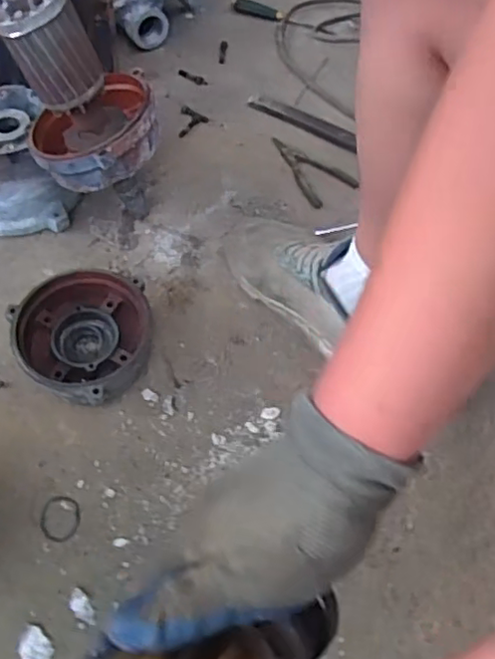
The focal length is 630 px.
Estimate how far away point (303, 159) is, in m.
0.927
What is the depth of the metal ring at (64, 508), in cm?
65.3
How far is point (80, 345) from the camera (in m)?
0.730
